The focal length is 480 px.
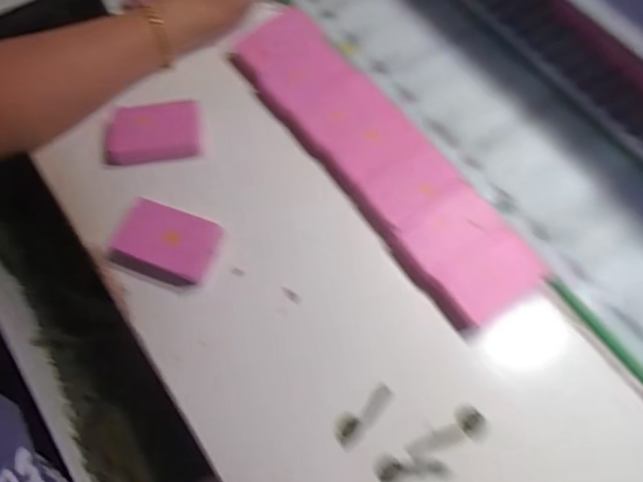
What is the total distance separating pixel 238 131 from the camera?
16.05 inches

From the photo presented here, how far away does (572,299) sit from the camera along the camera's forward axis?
336 mm

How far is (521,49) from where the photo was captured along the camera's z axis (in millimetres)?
426

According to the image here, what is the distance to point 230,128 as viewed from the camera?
0.41 meters

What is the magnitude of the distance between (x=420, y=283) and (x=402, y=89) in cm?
16.9

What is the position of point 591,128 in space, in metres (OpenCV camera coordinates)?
(0.218, -0.091, 0.392)

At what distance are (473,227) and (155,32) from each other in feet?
0.97

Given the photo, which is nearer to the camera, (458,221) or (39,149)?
(458,221)

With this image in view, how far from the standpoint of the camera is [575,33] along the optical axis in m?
0.41

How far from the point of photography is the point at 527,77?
412mm

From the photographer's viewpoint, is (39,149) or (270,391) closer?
(270,391)

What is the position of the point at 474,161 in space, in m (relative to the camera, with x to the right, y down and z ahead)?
(0.119, -0.062, 0.377)

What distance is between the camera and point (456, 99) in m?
0.40

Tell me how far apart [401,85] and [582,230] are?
0.18 m

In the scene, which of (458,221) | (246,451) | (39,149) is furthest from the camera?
(39,149)

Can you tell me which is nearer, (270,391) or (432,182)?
(270,391)

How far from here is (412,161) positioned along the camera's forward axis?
0.37 meters

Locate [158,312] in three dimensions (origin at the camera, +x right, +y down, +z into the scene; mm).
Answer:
(-119, 52, 352)

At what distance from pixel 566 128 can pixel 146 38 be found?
34.8 centimetres

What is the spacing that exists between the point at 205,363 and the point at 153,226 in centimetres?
10.5

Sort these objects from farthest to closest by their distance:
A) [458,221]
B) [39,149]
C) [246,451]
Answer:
[39,149], [458,221], [246,451]

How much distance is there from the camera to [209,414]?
1.073ft
